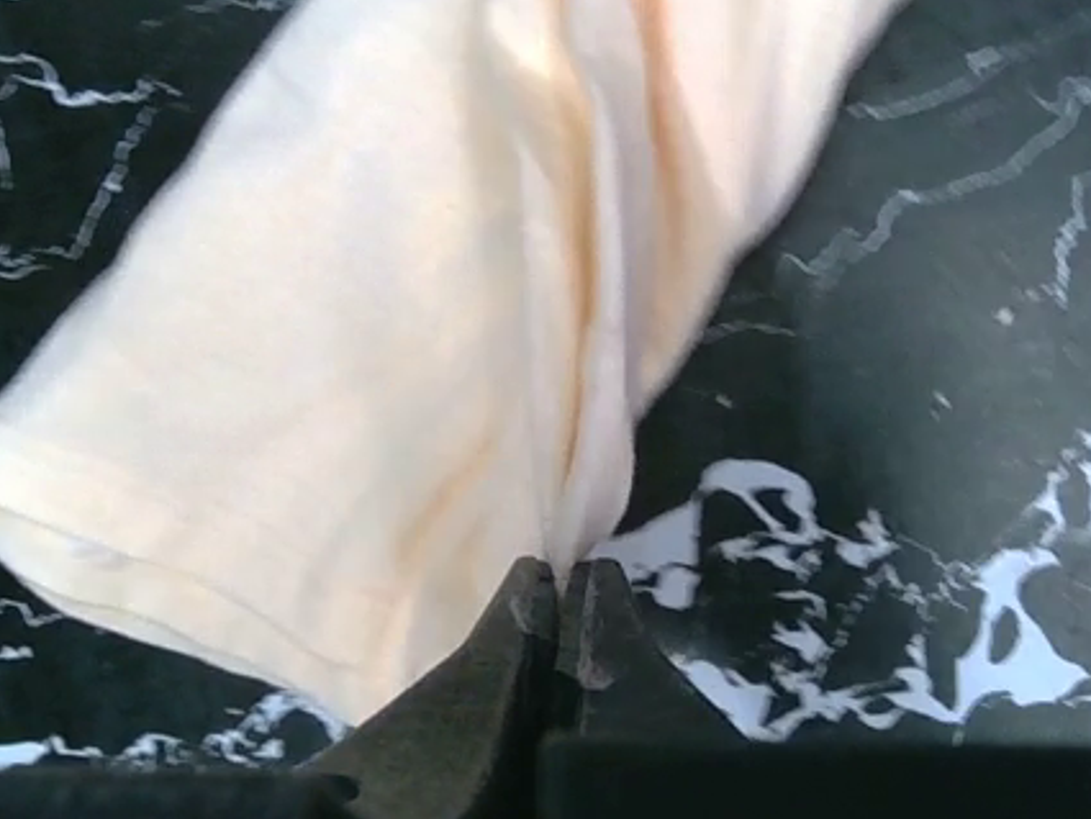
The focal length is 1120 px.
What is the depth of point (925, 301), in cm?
19.7
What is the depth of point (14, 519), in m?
0.221
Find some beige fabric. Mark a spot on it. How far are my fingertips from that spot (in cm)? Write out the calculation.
Where the fingertips would meet: at (564, 582), depth ~ 14.9 cm
Beige fabric: at (314, 419), depth ~ 21.4 cm
Ahead = object depth - fingertip depth = 21.4 - 14.9 = 6.5 cm
Right of the fingertips ~ -5.1 cm
Down from the fingertips ~ -2.4 cm
Distance = sqrt(ahead**2 + right**2 + down**2) = sqrt(6.5**2 + (-5.1)**2 + (-2.4)**2) = 8.6 cm
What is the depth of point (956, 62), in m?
0.194
